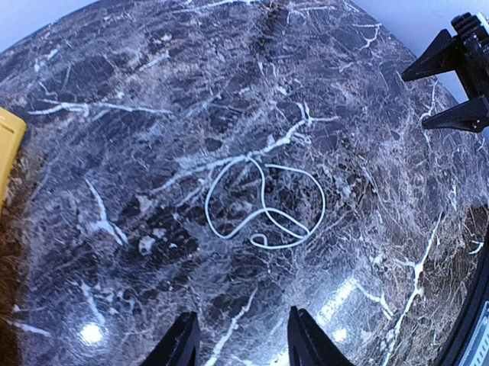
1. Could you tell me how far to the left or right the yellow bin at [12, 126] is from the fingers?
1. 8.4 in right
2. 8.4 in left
2
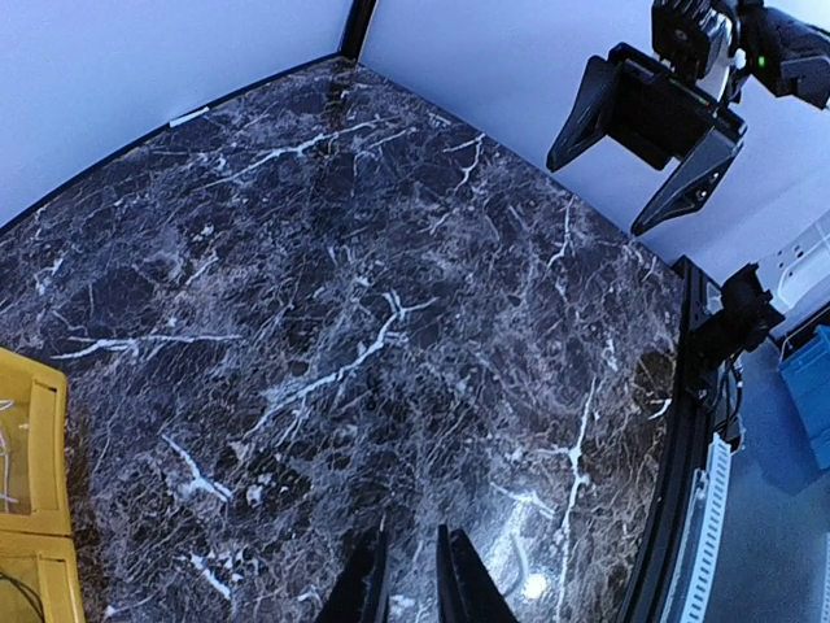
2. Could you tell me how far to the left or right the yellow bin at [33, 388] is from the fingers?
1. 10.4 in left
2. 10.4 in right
1
